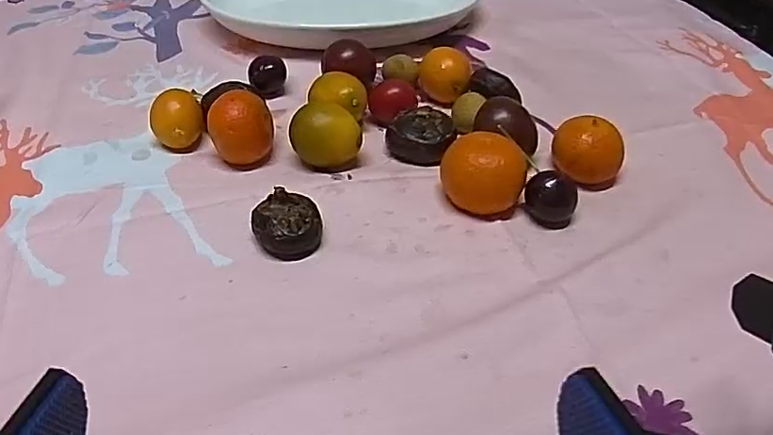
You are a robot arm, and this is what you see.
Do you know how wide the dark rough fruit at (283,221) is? 0.033 meters wide.
